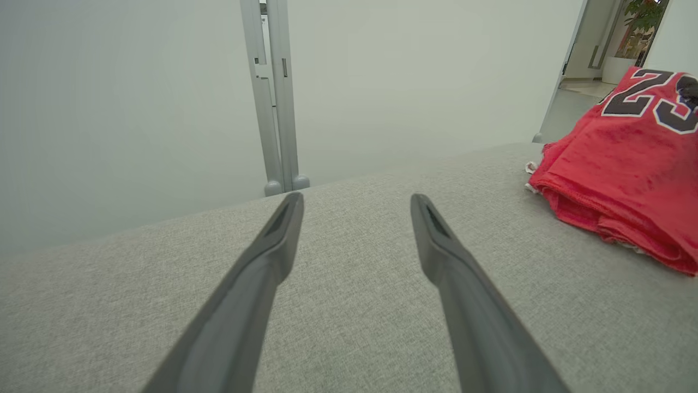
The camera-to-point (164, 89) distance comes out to 45.6 cm.
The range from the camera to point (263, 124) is 56.0 cm.
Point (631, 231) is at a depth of 23.9 cm.
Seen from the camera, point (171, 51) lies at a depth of 43.7 cm.
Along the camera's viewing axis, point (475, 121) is 83.8 cm out.
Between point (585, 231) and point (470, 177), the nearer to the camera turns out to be point (585, 231).
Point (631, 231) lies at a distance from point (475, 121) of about 66.4 cm.
